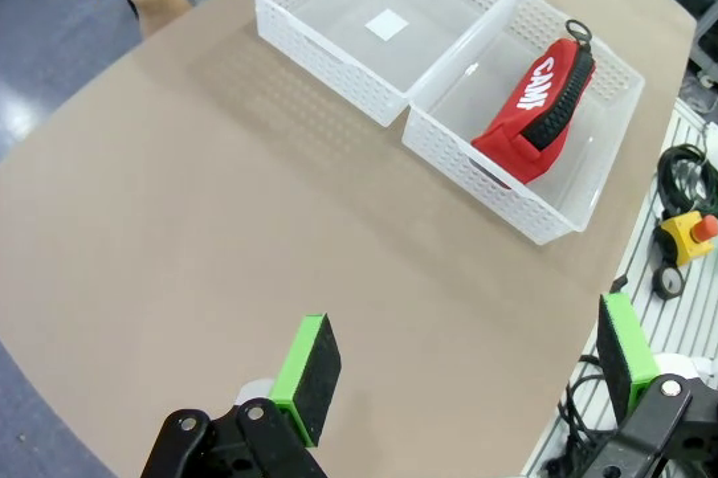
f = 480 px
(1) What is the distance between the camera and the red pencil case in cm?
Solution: 46.6
